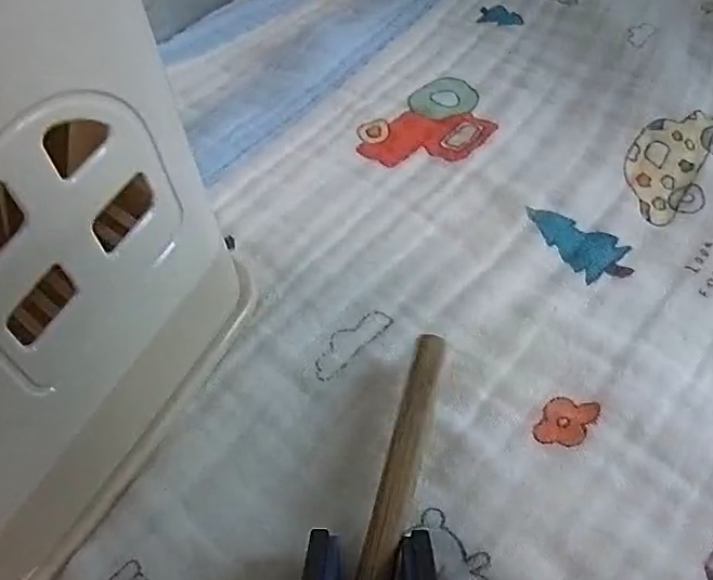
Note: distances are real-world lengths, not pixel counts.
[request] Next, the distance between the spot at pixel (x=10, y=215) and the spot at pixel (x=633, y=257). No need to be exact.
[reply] 14 cm
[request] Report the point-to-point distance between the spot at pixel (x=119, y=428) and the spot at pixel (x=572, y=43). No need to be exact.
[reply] 19 cm
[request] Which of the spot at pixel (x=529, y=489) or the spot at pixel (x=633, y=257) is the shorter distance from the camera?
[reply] the spot at pixel (x=529, y=489)
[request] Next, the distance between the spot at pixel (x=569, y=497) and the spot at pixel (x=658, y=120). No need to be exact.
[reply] 12 cm
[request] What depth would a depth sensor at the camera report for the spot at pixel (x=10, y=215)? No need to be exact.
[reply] 9 cm
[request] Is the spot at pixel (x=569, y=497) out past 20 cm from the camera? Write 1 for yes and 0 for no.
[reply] 0
